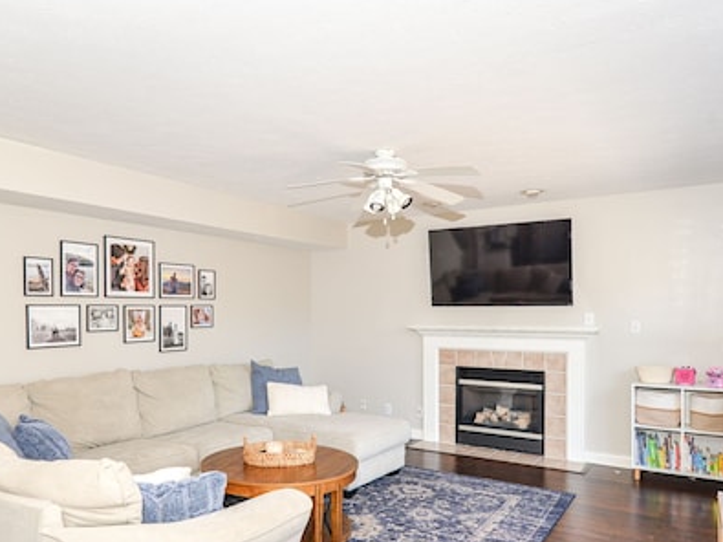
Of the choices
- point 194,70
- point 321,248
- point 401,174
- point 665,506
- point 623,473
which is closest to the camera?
point 194,70

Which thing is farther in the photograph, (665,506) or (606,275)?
(606,275)

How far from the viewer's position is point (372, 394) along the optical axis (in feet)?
21.6

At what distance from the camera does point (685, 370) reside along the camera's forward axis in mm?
4908

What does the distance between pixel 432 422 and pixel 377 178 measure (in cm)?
333

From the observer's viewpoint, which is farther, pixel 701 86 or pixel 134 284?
pixel 134 284

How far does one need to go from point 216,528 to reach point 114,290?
10.6ft

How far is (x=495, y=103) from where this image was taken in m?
3.02

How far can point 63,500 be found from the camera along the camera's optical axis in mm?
1760

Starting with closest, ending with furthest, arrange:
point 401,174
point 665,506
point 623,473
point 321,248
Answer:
point 401,174 < point 665,506 < point 623,473 < point 321,248

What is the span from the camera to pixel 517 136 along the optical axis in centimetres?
357

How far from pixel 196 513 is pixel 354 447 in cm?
228

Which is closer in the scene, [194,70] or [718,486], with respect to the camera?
[194,70]

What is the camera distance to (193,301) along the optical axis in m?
5.42

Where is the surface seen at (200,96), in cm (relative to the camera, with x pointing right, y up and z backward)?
(-77, 82, -282)

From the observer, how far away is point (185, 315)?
5.35m

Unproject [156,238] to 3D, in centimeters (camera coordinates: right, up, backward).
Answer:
(-180, 28, -507)

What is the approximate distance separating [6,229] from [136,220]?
0.96 meters

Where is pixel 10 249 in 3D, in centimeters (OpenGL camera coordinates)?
(-244, 15, -394)

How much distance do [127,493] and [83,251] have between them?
308 cm

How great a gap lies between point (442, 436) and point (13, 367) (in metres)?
4.04

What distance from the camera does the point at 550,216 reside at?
5726mm

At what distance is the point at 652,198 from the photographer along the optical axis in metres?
5.33
